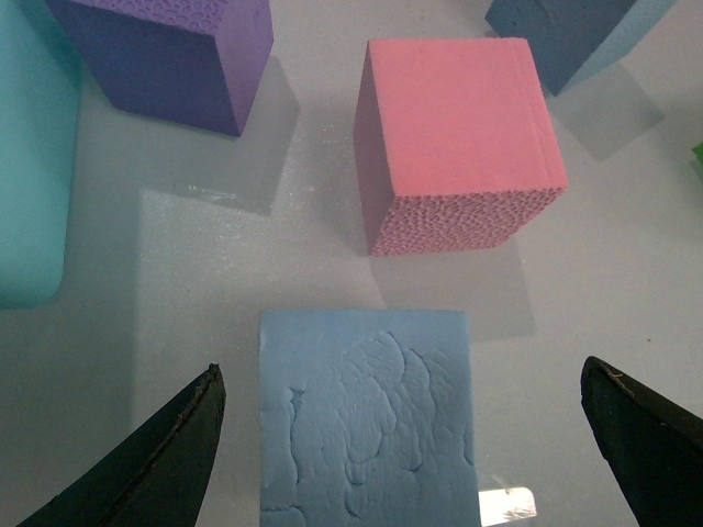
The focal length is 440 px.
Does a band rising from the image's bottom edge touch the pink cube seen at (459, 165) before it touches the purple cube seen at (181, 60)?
yes
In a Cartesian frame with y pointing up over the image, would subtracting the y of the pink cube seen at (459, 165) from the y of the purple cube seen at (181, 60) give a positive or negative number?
positive
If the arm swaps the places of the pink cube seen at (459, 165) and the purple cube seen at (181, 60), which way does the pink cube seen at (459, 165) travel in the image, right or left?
left
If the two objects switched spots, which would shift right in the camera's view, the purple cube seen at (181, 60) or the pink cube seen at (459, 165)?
the purple cube
